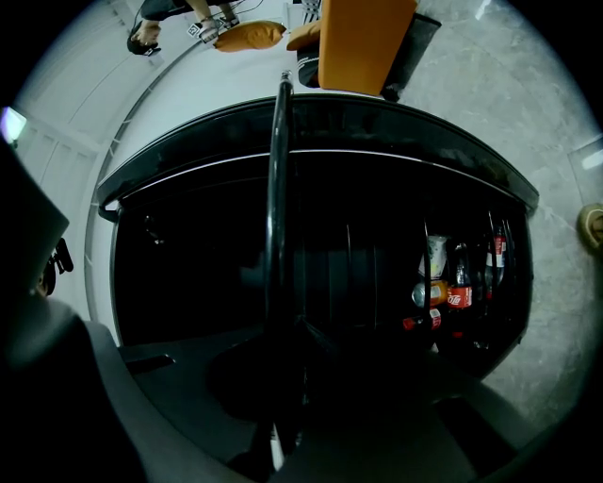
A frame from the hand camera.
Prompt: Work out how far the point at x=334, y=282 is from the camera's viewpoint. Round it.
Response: 39 cm

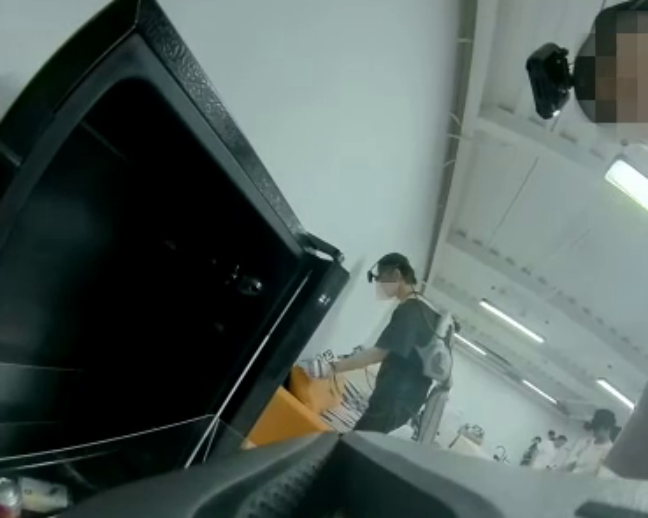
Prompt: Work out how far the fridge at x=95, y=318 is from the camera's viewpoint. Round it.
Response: 40 cm

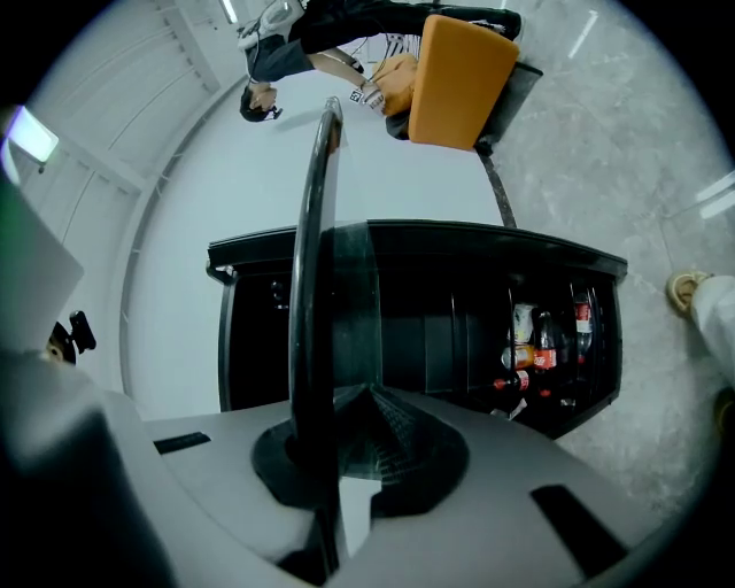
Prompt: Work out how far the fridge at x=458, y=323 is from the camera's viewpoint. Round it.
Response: 51 cm

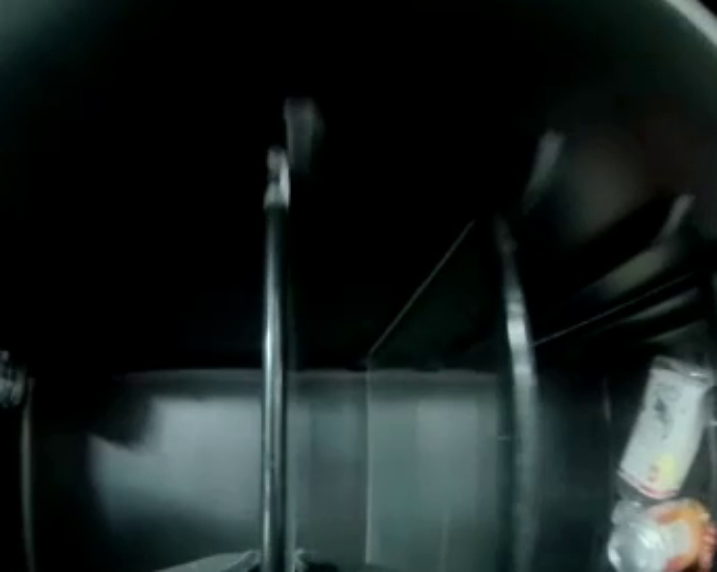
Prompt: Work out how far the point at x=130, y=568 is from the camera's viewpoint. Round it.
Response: 16 cm

